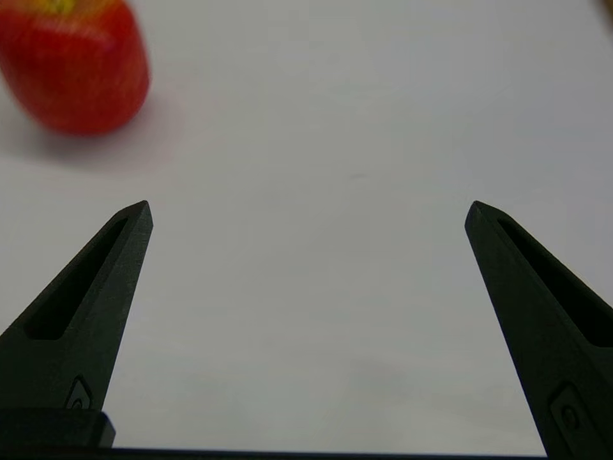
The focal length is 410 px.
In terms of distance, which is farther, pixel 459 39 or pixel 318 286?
pixel 459 39

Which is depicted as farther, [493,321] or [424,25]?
[424,25]

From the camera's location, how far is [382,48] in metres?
0.343

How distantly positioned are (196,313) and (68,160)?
125 millimetres

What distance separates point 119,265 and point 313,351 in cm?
10.2

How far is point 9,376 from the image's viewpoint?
0.213 ft

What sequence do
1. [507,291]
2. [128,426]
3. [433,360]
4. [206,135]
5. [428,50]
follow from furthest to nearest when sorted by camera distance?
1. [428,50]
2. [206,135]
3. [433,360]
4. [128,426]
5. [507,291]

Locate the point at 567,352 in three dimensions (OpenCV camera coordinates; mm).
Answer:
(50, 24, 85)

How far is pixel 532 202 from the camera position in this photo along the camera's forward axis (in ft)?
0.824

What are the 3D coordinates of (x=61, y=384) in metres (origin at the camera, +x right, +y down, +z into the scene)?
(-0.043, 0.027, 0.068)

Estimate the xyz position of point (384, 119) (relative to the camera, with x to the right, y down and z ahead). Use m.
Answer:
(0.051, -0.074, 0.282)

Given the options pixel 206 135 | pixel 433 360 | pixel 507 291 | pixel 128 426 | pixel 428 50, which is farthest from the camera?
pixel 428 50

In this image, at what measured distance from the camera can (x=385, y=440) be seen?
0.157 meters

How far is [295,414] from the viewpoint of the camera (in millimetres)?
156

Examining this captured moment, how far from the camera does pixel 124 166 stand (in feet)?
0.740

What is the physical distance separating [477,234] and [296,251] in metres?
0.098

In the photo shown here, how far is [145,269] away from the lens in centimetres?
18.8

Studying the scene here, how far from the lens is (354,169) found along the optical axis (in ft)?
0.814

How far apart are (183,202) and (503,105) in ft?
0.788

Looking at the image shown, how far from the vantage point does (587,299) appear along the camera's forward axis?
9.4cm

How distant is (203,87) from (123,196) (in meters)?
0.109

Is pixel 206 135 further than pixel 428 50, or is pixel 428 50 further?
pixel 428 50

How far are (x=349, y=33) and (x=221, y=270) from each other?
0.255 m
